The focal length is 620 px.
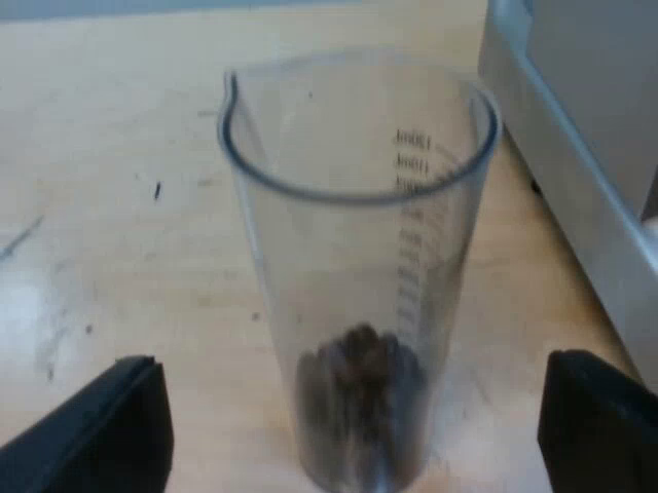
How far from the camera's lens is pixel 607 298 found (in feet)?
0.67

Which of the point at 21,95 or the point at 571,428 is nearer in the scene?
the point at 571,428

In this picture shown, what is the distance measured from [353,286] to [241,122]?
0.138ft

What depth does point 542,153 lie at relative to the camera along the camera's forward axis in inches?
9.84

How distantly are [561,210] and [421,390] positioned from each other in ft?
0.38

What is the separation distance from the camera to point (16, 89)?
14.43 inches

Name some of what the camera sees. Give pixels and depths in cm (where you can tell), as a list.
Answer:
- upright measuring glass [355,258]
- beans [359,396]: 14.4 cm
- table [104,205]: 28.4 cm

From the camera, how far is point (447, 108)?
128 millimetres

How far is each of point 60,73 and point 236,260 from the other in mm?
210

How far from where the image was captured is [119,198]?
0.943 feet

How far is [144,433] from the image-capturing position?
10.6cm

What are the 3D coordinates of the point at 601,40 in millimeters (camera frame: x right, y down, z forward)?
(86, -72, 203)

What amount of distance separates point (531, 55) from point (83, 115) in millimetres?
233

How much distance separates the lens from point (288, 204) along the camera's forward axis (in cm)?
10.3

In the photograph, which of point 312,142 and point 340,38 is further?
point 340,38

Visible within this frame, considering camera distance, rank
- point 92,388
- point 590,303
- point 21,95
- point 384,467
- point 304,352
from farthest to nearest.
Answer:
point 21,95 → point 590,303 → point 384,467 → point 304,352 → point 92,388

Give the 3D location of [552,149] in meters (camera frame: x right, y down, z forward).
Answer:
(0.083, -0.043, 0.240)

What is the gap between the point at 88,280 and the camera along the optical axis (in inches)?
9.84
